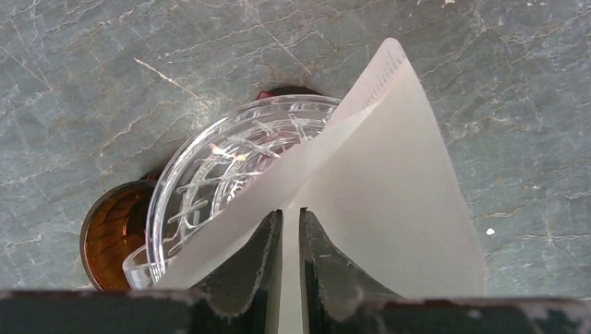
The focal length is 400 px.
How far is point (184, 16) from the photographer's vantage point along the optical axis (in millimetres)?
315

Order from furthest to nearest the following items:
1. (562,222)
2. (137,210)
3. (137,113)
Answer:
(562,222), (137,113), (137,210)

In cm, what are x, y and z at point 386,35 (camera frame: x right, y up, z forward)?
(7.3, 10.6, 32.0)

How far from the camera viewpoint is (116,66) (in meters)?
0.324

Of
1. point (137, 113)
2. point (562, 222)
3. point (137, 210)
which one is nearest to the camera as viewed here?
point (137, 210)

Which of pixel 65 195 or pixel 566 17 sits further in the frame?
pixel 65 195

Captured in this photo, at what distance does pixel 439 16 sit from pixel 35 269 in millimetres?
420

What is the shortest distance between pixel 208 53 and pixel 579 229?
0.364m

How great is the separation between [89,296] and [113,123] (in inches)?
13.18

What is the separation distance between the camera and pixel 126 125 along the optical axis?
1.101 ft

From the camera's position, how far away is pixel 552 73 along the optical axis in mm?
328

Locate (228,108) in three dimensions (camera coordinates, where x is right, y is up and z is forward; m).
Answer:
(-0.056, 0.049, 0.333)

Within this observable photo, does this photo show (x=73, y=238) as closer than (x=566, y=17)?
No

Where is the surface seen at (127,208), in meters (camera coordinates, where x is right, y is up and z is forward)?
(-0.124, -0.031, 0.295)

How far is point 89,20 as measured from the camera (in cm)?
31.6

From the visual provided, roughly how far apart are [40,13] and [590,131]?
1.528 feet

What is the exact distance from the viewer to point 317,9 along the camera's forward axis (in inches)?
12.39

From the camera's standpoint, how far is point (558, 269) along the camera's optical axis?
0.370 m

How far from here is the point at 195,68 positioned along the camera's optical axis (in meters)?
0.325

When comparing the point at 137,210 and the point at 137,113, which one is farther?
the point at 137,113

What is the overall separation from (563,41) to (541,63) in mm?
23

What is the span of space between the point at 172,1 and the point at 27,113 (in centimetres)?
15.6

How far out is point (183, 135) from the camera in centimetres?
33.8
